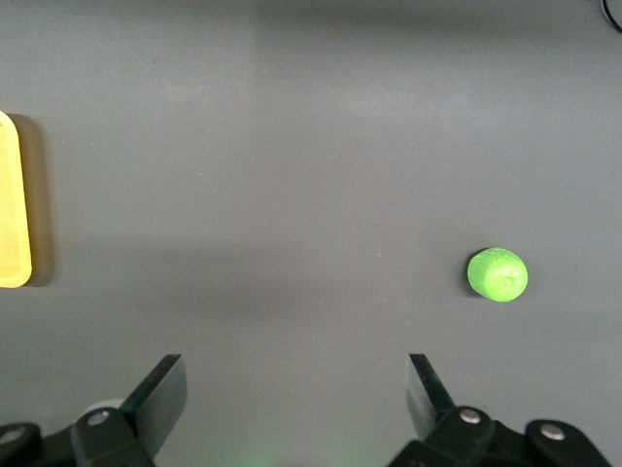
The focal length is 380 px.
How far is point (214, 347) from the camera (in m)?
0.618
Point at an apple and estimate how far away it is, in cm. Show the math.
Pixel: (498, 274)
Edge pixels: (497, 247), (497, 302)
Span in the image = 302 - 247 = 55 px
Actual span ≈ 7.8 cm
Depth = focal length * actual span / span in the image = 380 * 7.8 / 55 = 53.9 cm
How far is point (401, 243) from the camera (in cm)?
57.0
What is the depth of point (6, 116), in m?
0.519
